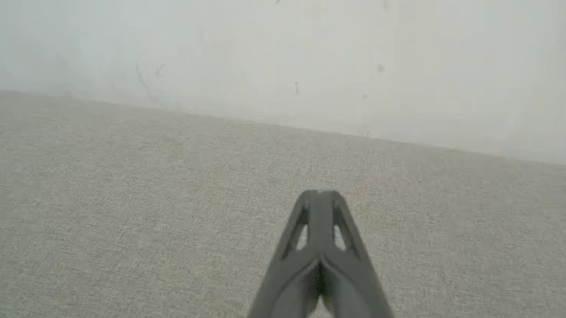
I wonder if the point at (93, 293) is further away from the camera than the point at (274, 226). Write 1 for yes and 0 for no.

0

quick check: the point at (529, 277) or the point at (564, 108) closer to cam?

point at (529, 277)

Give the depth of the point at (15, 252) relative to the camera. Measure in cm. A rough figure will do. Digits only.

29

